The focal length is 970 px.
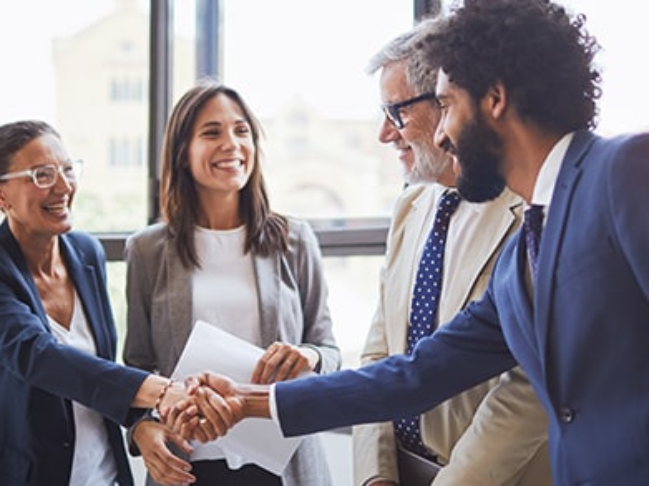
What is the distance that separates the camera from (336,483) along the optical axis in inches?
124

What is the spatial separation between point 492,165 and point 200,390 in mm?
882

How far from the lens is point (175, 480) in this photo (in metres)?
2.20

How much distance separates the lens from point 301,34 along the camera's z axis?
3.36 metres

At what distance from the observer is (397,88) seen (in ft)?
7.02

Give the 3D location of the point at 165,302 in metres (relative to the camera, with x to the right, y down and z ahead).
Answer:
(-0.38, 0.14, 2.34)

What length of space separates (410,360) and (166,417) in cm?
60

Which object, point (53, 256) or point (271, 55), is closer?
point (53, 256)

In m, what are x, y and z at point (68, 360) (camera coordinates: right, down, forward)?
(-0.57, 0.26, 2.20)

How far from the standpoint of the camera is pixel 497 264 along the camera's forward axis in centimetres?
173

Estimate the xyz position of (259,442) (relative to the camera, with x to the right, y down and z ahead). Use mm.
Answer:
(-143, 441, 2165)

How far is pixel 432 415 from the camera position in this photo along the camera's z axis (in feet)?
6.55

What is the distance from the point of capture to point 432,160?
2069mm

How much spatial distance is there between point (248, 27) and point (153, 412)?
162cm

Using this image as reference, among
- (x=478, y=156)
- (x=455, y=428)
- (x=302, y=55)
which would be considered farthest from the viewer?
(x=302, y=55)

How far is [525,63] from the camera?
1.52 metres

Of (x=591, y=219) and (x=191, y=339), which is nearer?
(x=591, y=219)

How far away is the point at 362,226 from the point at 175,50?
3.09 feet

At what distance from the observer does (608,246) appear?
1307mm

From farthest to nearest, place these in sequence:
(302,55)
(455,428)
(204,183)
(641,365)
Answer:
(302,55) > (204,183) > (455,428) > (641,365)

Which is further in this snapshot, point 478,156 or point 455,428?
point 455,428

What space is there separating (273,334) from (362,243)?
952mm

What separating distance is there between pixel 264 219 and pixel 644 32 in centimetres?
118
